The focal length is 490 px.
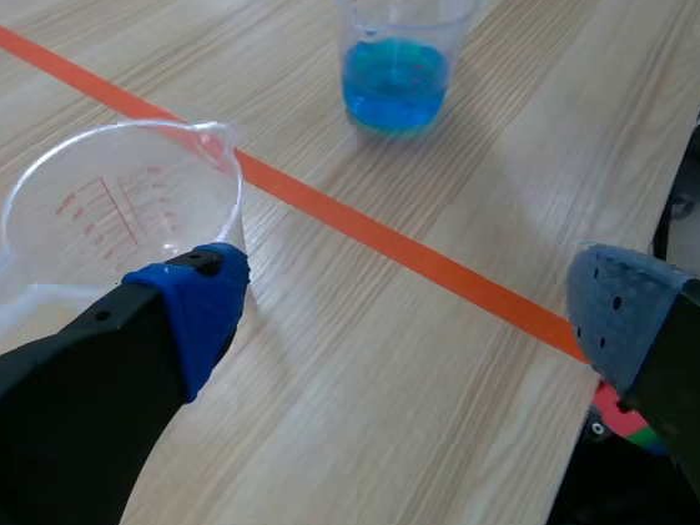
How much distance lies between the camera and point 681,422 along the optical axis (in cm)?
8.3

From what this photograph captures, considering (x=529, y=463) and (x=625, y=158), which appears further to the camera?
(x=625, y=158)

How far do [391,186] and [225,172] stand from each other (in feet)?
0.449

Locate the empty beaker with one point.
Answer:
(109, 203)

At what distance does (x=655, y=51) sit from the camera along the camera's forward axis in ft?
1.458

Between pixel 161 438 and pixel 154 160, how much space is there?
0.419 ft

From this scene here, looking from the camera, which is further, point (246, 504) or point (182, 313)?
point (246, 504)

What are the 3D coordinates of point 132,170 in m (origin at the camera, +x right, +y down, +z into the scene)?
(-0.100, -0.043, 0.229)

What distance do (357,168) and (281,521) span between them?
219 mm

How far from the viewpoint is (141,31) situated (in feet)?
1.387

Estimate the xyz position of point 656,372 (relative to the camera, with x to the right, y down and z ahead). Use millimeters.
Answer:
(56, 20, 88)

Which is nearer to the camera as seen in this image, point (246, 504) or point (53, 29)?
point (246, 504)

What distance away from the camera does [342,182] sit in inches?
12.83

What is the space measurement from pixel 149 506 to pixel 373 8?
1.070 feet

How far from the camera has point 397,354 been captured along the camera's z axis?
0.829 feet

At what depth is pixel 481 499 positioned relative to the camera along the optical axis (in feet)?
0.698

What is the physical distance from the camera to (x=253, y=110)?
0.367m

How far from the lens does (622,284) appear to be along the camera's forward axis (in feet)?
0.312
